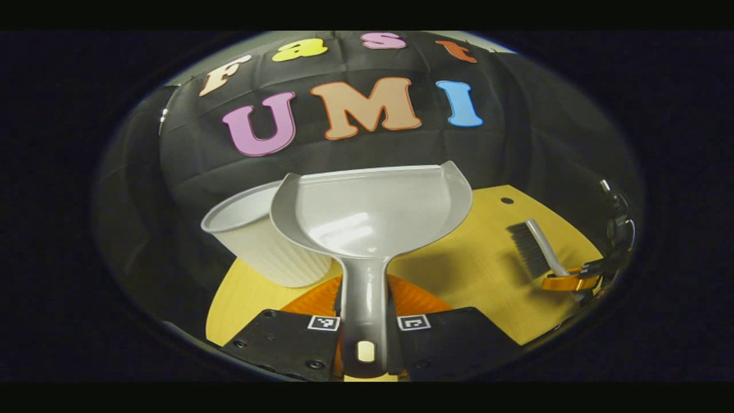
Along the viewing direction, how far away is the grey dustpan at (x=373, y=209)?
7.0 in

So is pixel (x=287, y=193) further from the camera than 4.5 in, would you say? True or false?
true

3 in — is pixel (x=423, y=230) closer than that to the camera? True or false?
false

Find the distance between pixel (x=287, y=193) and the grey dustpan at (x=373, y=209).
3.7 in

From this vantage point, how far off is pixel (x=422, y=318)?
2.6 in

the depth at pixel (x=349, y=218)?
6.9 in

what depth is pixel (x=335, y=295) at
3.9 in

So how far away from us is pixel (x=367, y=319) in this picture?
3.6 in

